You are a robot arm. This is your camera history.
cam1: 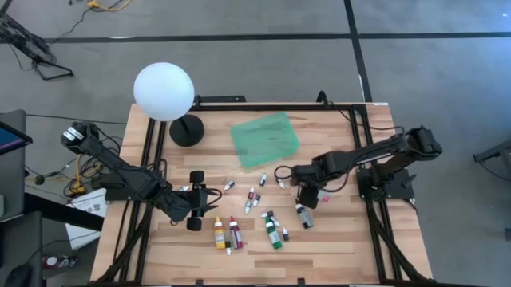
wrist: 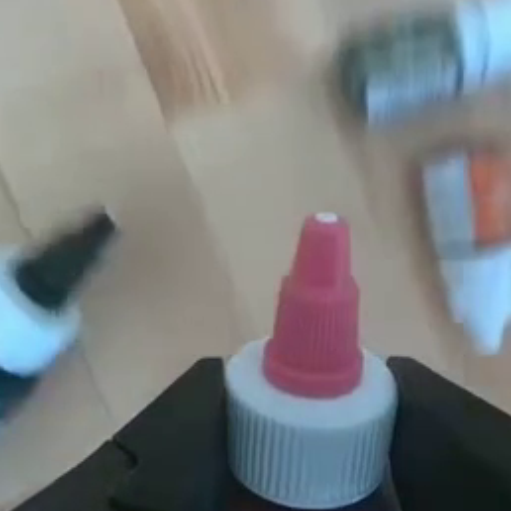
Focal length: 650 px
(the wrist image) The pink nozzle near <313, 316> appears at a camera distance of 9 cm.
